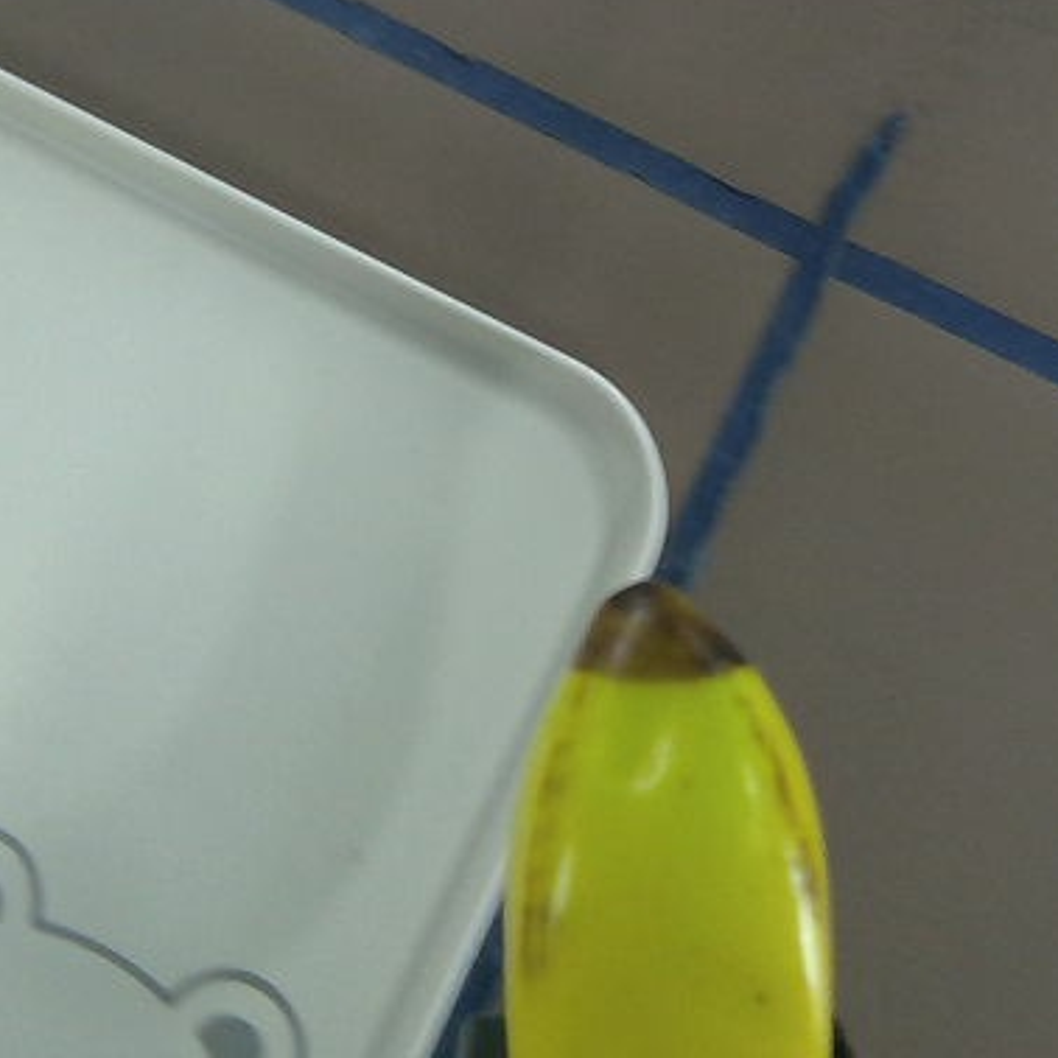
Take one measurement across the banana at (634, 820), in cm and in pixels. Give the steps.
Physical span ~ 3.2 cm
Endpoints: (516, 820), (818, 820)
Span in the image = 818 - 516 = 302 px
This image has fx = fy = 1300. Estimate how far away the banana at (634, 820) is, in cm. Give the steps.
Depth = focal length * physical span / span in the image = 1300 * 3.2 / 302 = 13.8 cm
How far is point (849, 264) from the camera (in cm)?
31.4
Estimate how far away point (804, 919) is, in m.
0.130
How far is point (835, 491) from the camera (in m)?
0.306
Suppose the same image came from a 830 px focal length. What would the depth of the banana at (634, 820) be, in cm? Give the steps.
Depth = focal length * physical span / span in the image = 830 * 3.2 / 302 = 8.8 cm
